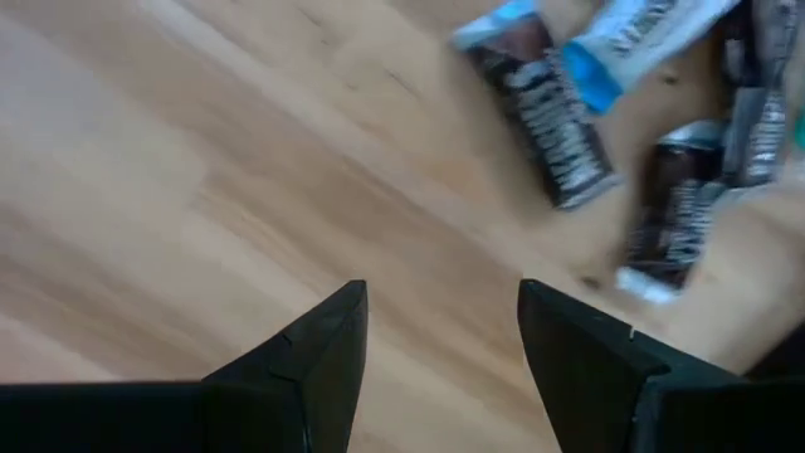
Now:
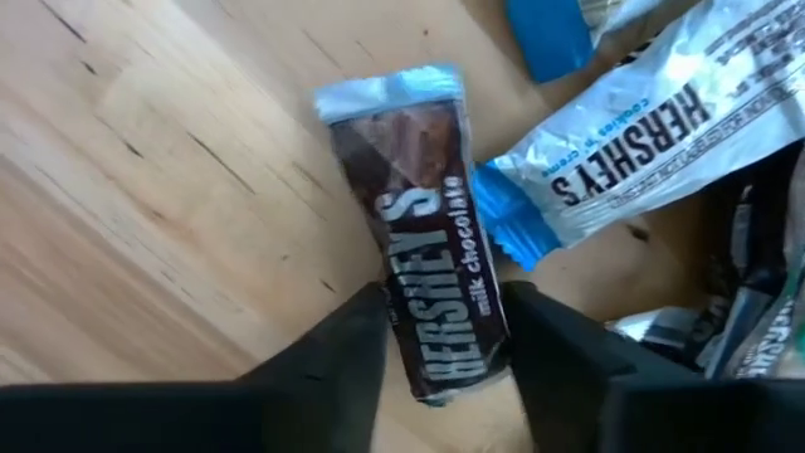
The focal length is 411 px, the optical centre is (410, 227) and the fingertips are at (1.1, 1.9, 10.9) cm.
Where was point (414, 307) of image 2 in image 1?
[540, 140]
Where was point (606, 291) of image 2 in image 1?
[657, 120]
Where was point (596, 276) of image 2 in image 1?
[647, 113]
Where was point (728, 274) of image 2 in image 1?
[730, 87]
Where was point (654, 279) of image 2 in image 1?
[686, 107]
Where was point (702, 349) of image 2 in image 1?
[725, 136]
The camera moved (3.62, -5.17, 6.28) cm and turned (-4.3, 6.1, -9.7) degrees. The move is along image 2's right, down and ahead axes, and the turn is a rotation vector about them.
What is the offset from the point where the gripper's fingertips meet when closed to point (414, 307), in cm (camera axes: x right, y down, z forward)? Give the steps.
In image 1: (540, 140)
Lens distortion: small
Without the rotation = (540, 140) rotated by (4.3, -6.1, 9.7) degrees = (510, 130)
Disparity in y = 130 - 307 = -177 px
Pixels from centre = 130 - 227 = -97 px
Depth = (focal length * move down - pixels from centre * move ahead) / disparity = (411 * (-5.17) - (-97) * 6.28) / (-177) = (-2124.87 - (-609.16)) / (-177) = -1515.71 / (-177) = 8.6 cm
Right of the camera = (x - centre x) * depth / focal length = (414 - 410) * 8.6 / 411 = 0.1 cm
Down from the camera = (y - centre y) * depth / focal length = (307 - 227) * 8.6 / 411 = 1.7 cm
Offset = (right, down, depth) - fingertips = (0.1, 1.7, 8.6) - (1.1, 1.9, 10.9) = (-1.0, -0.2, -2.3) cm
Would closing now pinch that exact spot? maybe
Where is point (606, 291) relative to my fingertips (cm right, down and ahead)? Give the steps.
In image 1: (657, 120)
Lens distortion: small
Without the rotation = (657, 120) rotated by (4.3, -6.1, 9.7) degrees = (621, 132)
Disparity in y = 132 - 291 = -159 px
Pixels from centre = 132 - 227 = -95 px
Depth = (focal length * move down - pixels from centre * move ahead) / disparity = (411 * (-5.17) - (-95) * 6.28) / (-159) = (-2124.87 - (-596.6)) / (-159) = -1528.27 / (-159) = 9.6 cm
Right of the camera = (x - centre x) * depth / focal length = (606 - 410) * 9.6 / 411 = 4.6 cm
Down from the camera = (y - centre y) * depth / focal length = (291 - 227) * 9.6 / 411 = 1.5 cm
Offset = (right, down, depth) - fingertips = (4.6, 1.5, 9.6) - (1.1, 1.9, 10.9) = (3.5, -0.4, -1.3) cm
Would closing now pinch that exact spot? maybe
